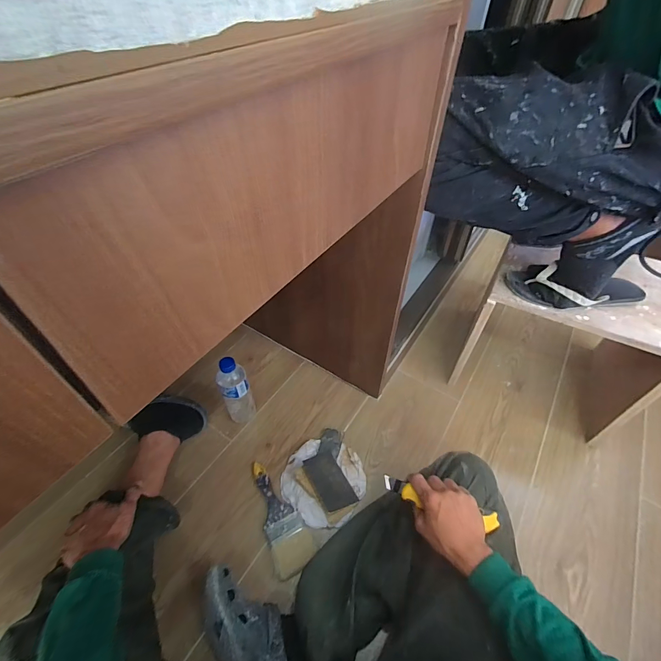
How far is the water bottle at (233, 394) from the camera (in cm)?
77.9
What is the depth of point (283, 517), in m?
0.688
